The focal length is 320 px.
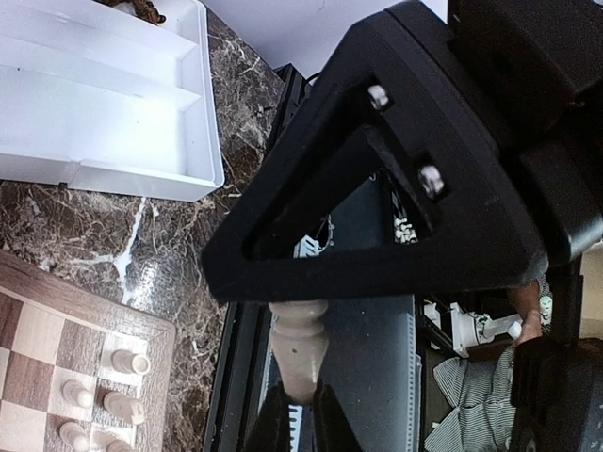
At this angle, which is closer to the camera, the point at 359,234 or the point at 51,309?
the point at 51,309

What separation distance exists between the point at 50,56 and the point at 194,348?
0.923 feet

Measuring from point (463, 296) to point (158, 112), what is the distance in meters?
0.93

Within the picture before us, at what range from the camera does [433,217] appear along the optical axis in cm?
5.8

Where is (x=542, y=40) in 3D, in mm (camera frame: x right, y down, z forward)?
(41, -31, 36)

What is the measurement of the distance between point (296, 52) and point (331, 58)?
565 mm

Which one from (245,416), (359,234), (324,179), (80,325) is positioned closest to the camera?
(324,179)

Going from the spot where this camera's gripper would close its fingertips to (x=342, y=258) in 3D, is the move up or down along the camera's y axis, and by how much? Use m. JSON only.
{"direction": "up", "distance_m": 0.048}

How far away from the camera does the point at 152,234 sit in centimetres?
25.9

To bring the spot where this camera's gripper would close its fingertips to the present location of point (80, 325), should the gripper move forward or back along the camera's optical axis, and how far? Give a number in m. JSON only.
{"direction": "forward", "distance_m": 0.076}

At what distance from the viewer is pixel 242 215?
0.274ft

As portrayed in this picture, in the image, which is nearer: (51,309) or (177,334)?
(51,309)

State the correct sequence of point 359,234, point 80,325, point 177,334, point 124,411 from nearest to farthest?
point 124,411, point 80,325, point 177,334, point 359,234

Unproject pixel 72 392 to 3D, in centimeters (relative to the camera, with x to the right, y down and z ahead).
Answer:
(-12.7, 9.5, 13.9)

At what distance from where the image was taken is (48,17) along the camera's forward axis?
0.20 meters

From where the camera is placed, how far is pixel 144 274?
0.797 ft

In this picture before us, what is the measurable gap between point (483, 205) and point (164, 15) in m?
0.42

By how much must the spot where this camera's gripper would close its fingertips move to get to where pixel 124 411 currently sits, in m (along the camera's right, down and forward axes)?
(-0.099, 0.052, 0.055)

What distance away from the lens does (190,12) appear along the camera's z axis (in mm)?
333

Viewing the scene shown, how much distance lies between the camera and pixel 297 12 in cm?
48.5

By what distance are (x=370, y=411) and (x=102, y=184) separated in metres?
0.47

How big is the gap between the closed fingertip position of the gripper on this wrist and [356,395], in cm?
38.4

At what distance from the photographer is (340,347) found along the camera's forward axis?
41.9cm

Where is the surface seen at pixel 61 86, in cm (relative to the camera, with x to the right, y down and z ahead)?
(-20.0, -12.2, 21.1)

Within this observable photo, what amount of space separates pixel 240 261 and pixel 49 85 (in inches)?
10.28

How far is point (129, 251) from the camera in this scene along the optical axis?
237 millimetres

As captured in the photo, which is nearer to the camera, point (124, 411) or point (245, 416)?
point (124, 411)
